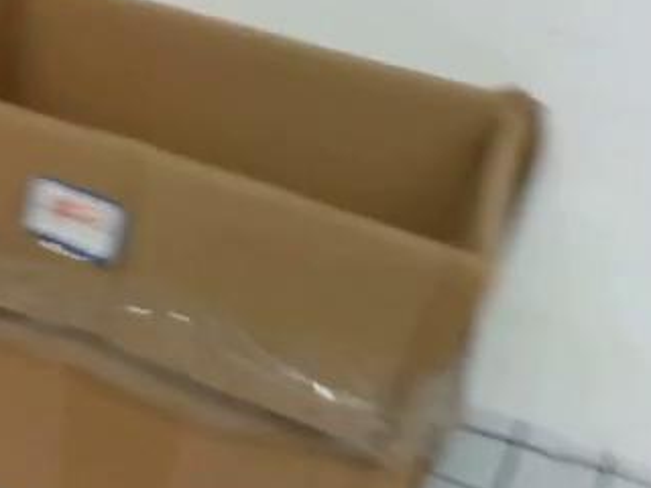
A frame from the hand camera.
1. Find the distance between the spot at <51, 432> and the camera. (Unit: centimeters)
about 52 centimetres
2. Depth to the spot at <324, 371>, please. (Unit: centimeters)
about 46 centimetres
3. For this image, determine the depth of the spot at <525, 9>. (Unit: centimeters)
about 58 centimetres
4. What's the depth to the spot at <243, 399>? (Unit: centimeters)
about 47 centimetres
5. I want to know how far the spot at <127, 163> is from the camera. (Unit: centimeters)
about 45 centimetres
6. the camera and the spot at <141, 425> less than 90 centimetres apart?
yes
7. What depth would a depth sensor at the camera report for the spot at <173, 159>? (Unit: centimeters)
about 45 centimetres
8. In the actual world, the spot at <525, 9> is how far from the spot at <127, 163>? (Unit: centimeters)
about 23 centimetres
